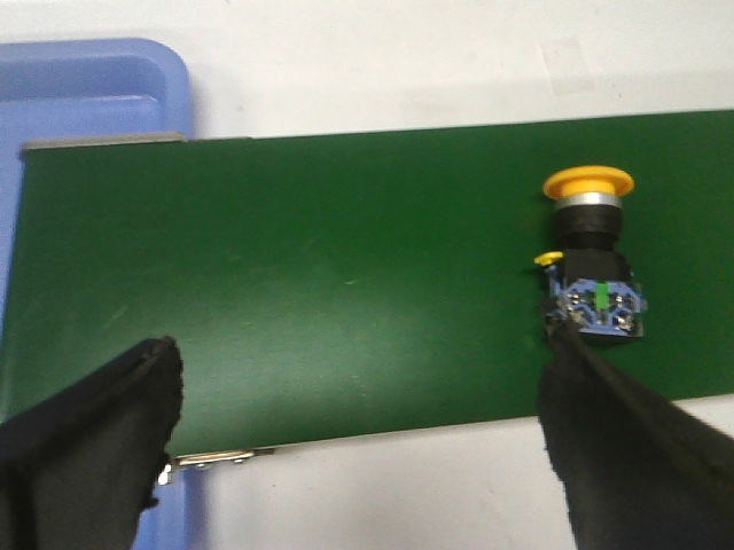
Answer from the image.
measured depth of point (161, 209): 27 centimetres.
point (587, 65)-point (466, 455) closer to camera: Point (466, 455).
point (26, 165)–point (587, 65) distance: 35 centimetres.
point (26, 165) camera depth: 27 centimetres.
